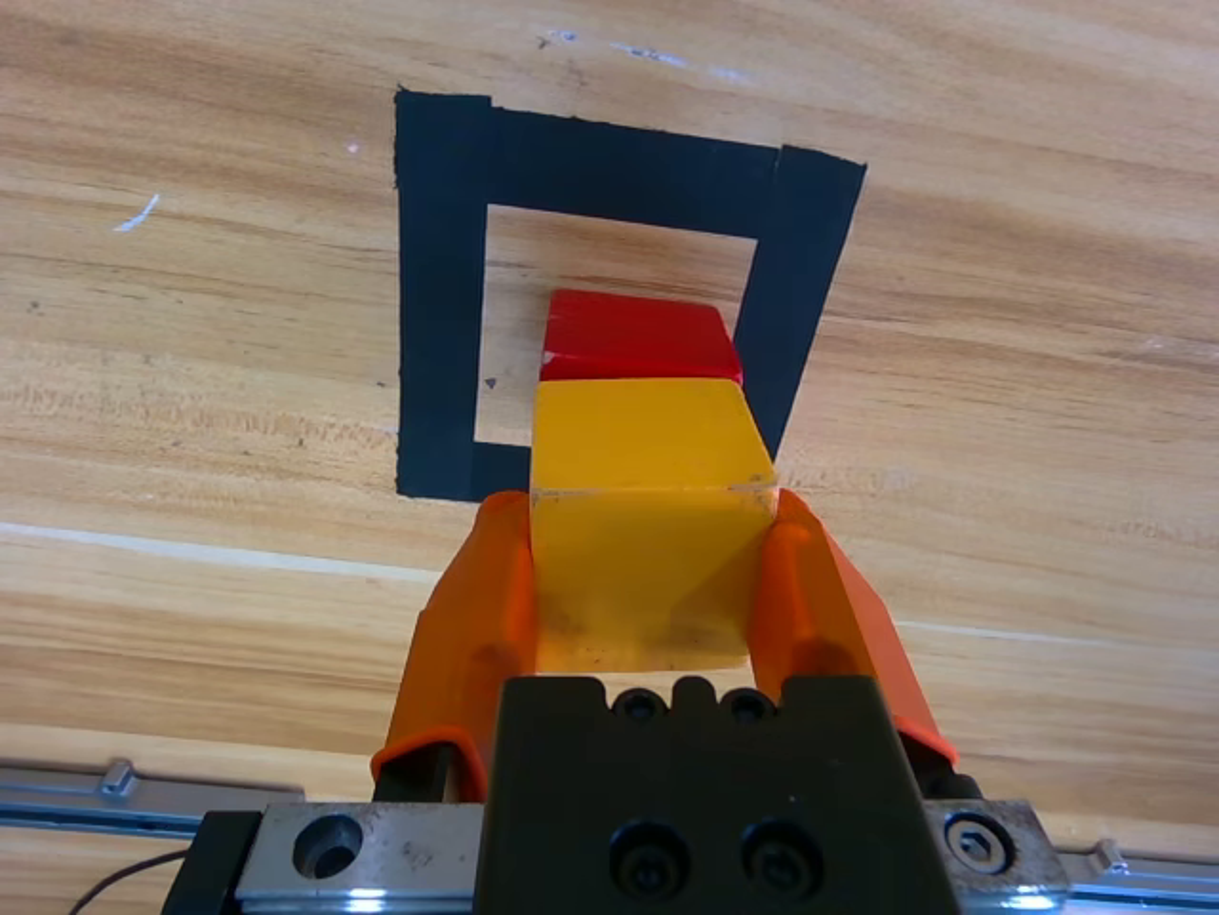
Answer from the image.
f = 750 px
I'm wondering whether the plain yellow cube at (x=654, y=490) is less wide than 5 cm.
yes
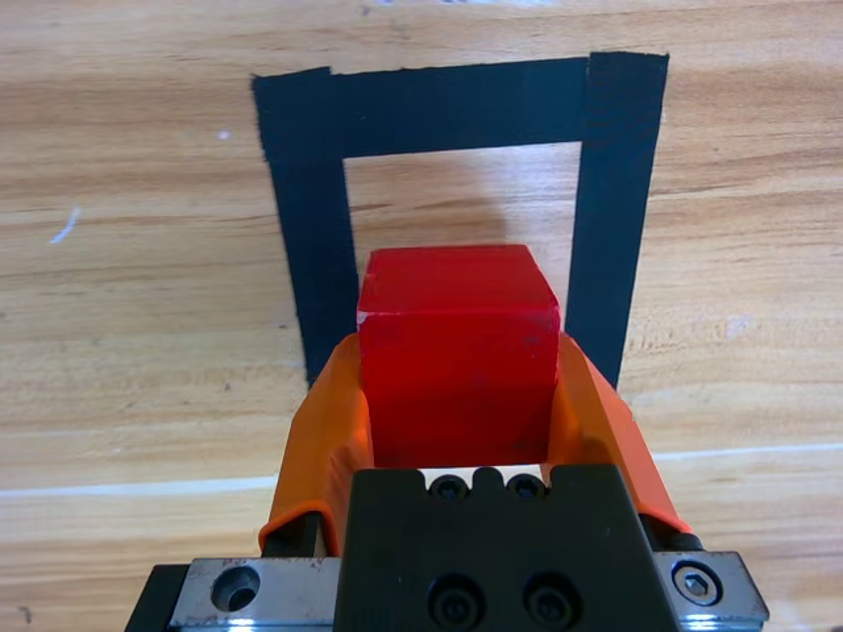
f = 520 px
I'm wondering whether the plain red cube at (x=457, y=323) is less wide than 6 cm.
yes
